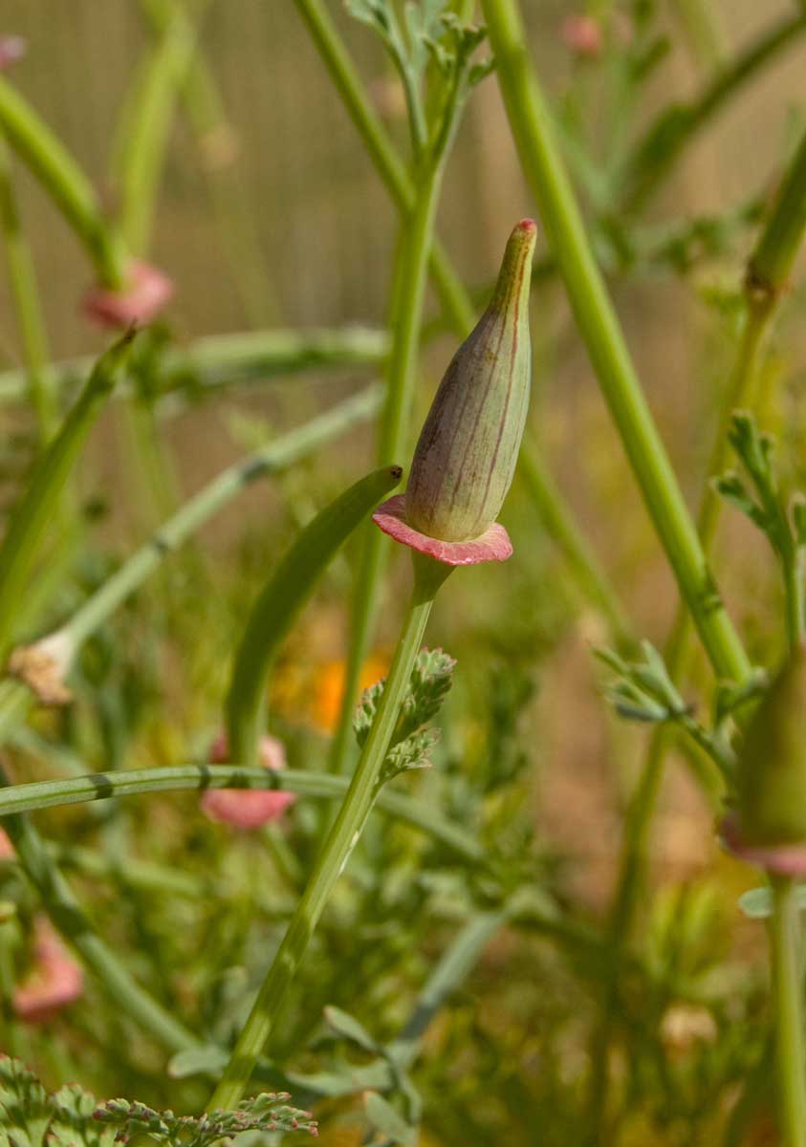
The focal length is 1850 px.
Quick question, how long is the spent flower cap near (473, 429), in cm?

3 cm

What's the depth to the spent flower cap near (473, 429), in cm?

16 cm

